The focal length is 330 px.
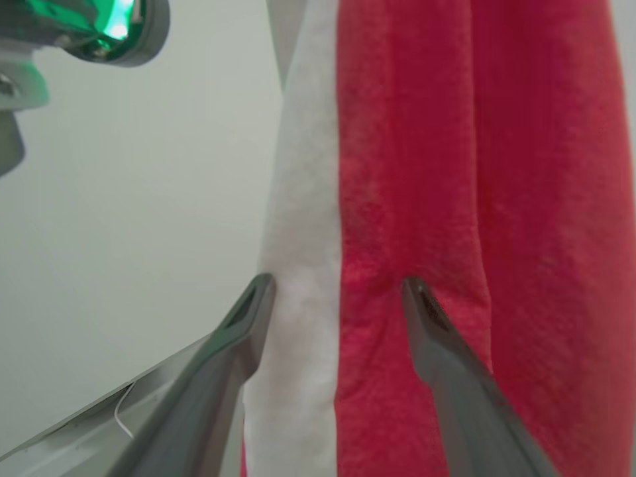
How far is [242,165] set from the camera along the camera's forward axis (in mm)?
720

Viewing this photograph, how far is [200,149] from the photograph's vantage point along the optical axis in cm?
65.8

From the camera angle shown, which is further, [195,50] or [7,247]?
[195,50]

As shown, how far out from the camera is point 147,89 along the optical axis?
1.898ft

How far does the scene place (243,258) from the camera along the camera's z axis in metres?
0.757

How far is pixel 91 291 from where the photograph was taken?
570 mm

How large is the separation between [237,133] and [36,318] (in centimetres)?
47.2

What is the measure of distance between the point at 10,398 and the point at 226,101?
60.1cm

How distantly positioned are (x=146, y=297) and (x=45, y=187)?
259 mm

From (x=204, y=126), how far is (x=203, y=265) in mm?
280

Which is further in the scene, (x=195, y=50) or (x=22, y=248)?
(x=195, y=50)

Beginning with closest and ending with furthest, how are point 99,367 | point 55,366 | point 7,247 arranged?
point 7,247, point 55,366, point 99,367

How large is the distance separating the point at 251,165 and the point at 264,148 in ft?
0.165

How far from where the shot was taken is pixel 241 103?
698mm

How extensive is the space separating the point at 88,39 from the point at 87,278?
56.0cm

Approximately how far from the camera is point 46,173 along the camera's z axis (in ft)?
1.486

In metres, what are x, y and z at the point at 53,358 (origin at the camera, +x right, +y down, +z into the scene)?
(-0.414, 0.187, 0.506)

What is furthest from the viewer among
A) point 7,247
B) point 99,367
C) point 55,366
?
point 99,367

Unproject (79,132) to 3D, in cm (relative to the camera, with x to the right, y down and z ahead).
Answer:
(-33.2, -14.6, 47.5)

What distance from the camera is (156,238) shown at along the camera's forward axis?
632 millimetres

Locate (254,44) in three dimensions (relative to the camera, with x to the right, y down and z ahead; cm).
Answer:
(-12.9, -39.3, 69.0)

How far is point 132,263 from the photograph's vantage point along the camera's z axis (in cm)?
61.0
